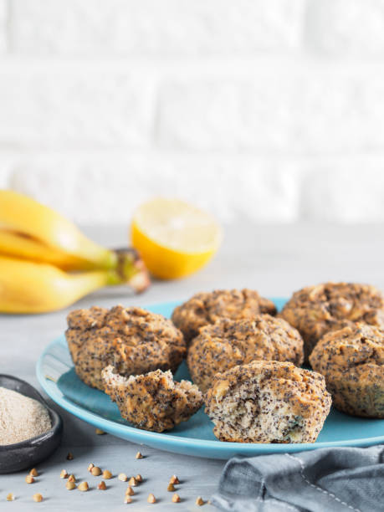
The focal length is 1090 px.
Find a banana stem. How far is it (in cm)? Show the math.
Position in the image: (129, 270)
Opposite edges: (115, 249), (143, 290)
Apparent span = sqrt((143 - 115)^2 + (290 - 249)^2) = 50 px
Actual span: about 3.5 cm
Distance = focal length * actual span / apparent span = 1090 * 3.5 / 50 = 76.3 cm
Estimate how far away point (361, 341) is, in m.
0.575
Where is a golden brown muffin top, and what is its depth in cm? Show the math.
Position in the image: (121, 325)
Opposite edges: (68, 321), (179, 330)
Apparent span = sqrt((179 - 68)^2 + (330 - 321)^2) = 111 px
Actual span: about 6.2 cm
Distance = focal length * actual span / apparent span = 1090 * 6.2 / 111 = 60.9 cm
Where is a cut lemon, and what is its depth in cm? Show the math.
Position in the image: (174, 237)
Opposite edges: (132, 223), (215, 251)
Apparent span = sqrt((215 - 132)^2 + (251 - 223)^2) = 88 px
Actual span: about 6.4 cm
Distance = focal length * actual span / apparent span = 1090 * 6.4 / 88 = 79.3 cm
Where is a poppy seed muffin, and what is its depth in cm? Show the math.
Position in the image: (268, 402)
Opposite edges: (207, 404), (330, 402)
Apparent span = sqrt((330 - 207)^2 + (404 - 402)^2) = 123 px
Actual span: about 6.0 cm
Distance = focal length * actual span / apparent span = 1090 * 6.0 / 123 = 53.2 cm
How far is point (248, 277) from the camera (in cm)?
81.8
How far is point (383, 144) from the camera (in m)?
1.131
